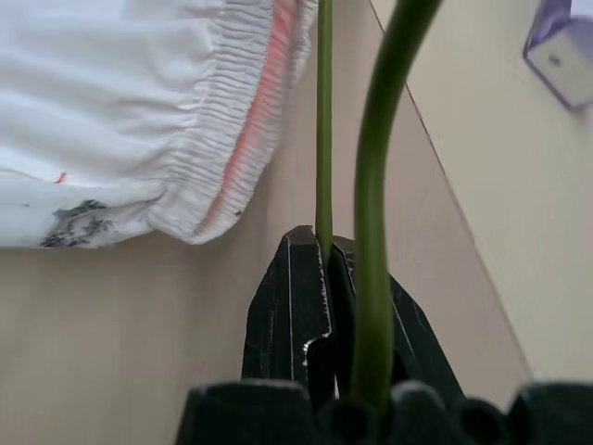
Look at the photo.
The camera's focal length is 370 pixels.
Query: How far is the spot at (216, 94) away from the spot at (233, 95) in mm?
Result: 7 millimetres.
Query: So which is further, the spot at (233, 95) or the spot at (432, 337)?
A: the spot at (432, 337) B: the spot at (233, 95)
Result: B
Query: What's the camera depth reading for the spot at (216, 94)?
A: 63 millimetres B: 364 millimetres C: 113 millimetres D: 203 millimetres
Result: C
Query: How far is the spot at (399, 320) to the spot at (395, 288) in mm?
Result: 7 millimetres.
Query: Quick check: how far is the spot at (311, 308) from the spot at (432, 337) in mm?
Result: 22 millimetres.
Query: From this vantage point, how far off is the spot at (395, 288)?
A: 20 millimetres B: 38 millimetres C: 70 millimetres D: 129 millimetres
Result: C
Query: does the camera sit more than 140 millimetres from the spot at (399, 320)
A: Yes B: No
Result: B
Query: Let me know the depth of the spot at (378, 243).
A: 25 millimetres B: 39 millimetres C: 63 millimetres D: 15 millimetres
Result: C
